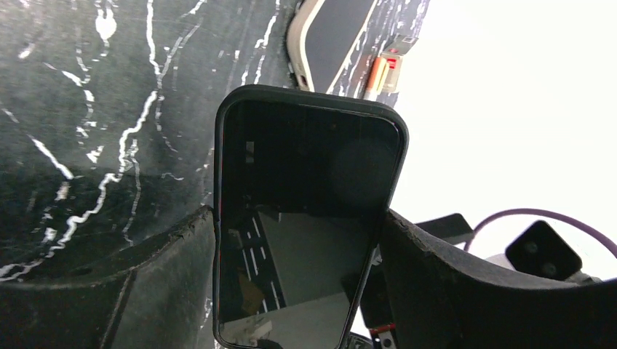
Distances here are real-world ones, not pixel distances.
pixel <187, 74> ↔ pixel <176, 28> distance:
1.8 cm
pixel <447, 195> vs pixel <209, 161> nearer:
pixel <209, 161>
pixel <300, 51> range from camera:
19.3 cm
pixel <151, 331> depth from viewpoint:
8.2 cm
